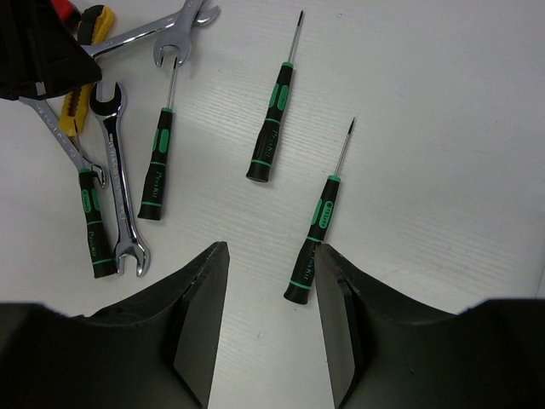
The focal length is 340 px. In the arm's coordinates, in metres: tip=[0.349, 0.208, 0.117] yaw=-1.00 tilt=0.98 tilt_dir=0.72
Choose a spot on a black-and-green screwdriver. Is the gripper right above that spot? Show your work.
Black-and-green screwdriver: at (301, 279)
Where the gripper would land: (302, 246)
Error right in the picture: about -0.001 m
Error up in the picture: about -0.023 m
Picture right, in the arm's axes = (cos(yaw), sin(yaw)) = (cos(-1.00), sin(-1.00)) = (0.540, -0.841)
Picture up, in the arm's axes = (-sin(yaw), cos(yaw)) = (0.841, 0.540)
Move = error right * picture right + error up * picture up = -0.001 * (0.540, -0.841) + (-0.023) * (0.841, 0.540) = (-0.020, -0.012) m
Target = tip + move = (0.349, 0.208) + (-0.020, -0.012) = (0.329, 0.196) m
Distance to move = sqrt((-0.020)^2 + (-0.012)^2) = 0.023 m
Lined up (within 0.02 m)? 0.023 >= 0.02, so no
